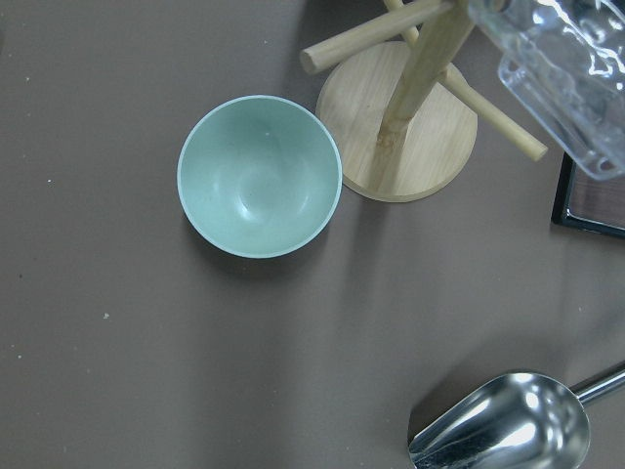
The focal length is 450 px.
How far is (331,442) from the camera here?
1.343 feet

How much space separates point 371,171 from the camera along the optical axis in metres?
0.415

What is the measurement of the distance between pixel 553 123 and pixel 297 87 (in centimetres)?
27.8

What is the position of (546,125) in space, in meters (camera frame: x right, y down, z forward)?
(0.104, -0.048, 0.201)

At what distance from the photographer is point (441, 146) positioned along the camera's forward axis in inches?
16.37

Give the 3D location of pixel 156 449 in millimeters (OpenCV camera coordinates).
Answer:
(-143, 197, 410)

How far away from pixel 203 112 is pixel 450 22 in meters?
0.271

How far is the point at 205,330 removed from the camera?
16.40 inches

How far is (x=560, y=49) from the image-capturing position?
0.530ft

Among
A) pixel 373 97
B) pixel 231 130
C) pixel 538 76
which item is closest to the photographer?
pixel 538 76

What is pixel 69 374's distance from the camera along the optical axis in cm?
41.5

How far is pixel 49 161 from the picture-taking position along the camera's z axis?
1.404 ft

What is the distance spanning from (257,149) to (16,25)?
0.270 metres

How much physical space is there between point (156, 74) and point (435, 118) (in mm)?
267

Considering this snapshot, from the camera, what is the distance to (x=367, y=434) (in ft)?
1.344

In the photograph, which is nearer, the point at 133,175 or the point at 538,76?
the point at 538,76

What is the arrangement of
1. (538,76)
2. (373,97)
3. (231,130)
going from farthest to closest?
(373,97) → (231,130) → (538,76)

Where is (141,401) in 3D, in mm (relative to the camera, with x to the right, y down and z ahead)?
(-158, 154, 413)

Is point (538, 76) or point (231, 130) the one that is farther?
point (231, 130)

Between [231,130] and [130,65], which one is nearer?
[231,130]

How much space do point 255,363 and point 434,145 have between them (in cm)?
26.0

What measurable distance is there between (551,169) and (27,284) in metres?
0.502

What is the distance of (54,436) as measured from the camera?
1.348ft
